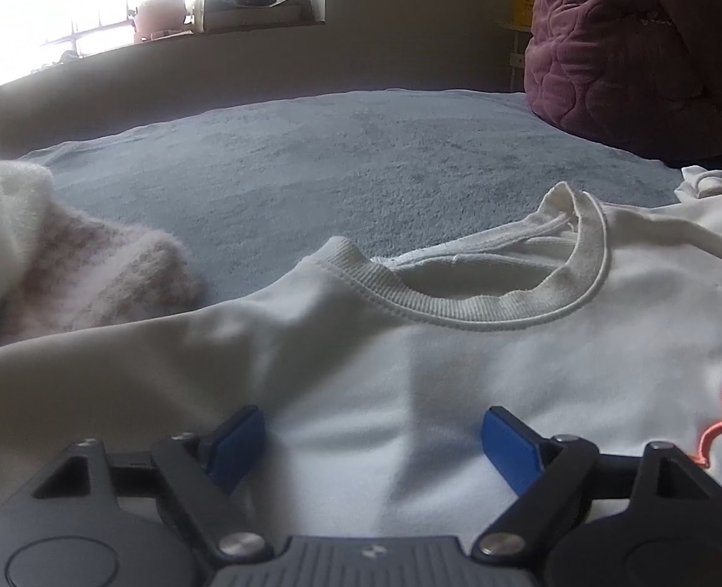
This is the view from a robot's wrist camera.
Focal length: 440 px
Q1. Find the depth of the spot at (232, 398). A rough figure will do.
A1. Roughly 152 mm

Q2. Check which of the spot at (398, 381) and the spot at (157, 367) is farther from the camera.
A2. The spot at (398, 381)

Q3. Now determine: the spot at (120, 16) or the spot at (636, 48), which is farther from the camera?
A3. The spot at (120, 16)

